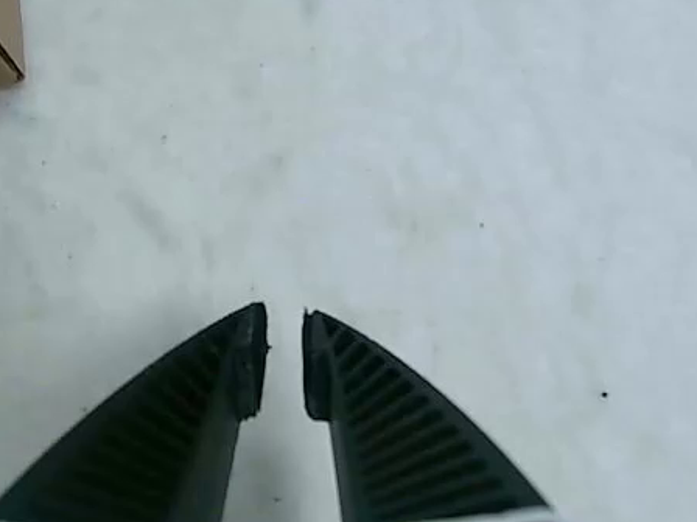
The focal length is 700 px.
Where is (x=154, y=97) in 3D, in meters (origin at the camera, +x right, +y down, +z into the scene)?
(-0.049, -0.042, 0.175)

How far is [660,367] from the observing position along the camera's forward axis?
160 millimetres

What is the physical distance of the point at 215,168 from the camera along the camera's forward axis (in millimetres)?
171

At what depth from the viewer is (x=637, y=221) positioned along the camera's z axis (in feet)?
0.554

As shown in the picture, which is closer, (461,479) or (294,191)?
(461,479)

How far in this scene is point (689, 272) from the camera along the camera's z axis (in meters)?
0.166

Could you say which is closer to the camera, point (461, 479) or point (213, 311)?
point (461, 479)

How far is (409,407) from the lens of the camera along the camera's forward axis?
10.8 cm

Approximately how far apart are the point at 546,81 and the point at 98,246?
11.8cm

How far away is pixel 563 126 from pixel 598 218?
2.4 centimetres

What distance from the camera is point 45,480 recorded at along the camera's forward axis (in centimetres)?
8.7

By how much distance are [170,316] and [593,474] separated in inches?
3.82

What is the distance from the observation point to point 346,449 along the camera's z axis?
0.100m

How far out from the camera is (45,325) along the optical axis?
0.162m

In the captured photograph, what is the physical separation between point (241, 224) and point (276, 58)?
0.045 m

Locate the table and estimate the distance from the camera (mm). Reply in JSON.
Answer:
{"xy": [498, 90], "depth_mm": 176}

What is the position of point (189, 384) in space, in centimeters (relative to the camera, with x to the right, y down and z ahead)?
(-2.5, 2.0, 11.1)
